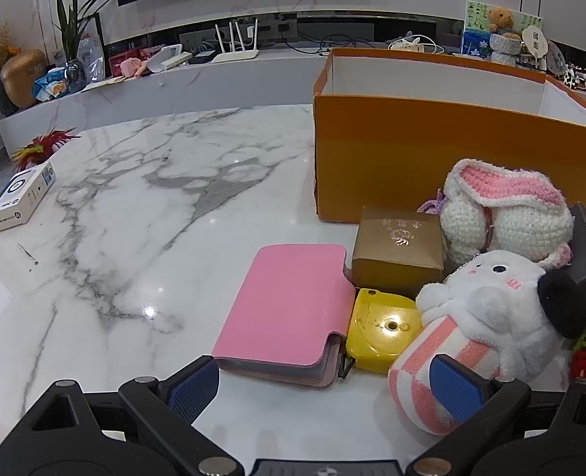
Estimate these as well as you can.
Operator: Of the two, the pink wallet seen at (293, 309) and the cow plush seen at (480, 318), which one is farther back?
Robot: pink wallet
Operator: Now determine: the yellow tape measure seen at (380, 328) or the marble table seen at (128, 220), which is farther from the camera?
Robot: marble table
Operator: depth of the white knitted rabbit seen at (505, 211)
[inches]
Robot: 7.8
Operator: Tell me how far it is between the gold box seen at (397, 250) and the yellow tape measure seen at (380, 328). [inches]
Robot: 2.0
Operator: Straight-line distance, the white knitted rabbit seen at (505, 211) to the cow plush seen at (480, 318) in inches?
Robot: 3.4
Operator: Which is farther from the spot the photo was taken from, the spot at (147, 75) or the gold box seen at (397, 250)?
Robot: spot at (147, 75)
Operator: distance camera the spot at (134, 33)
[inches]
Robot: 62.7
Operator: Distance of the spot at (571, 36) from the lens in inches?
Robot: 47.5
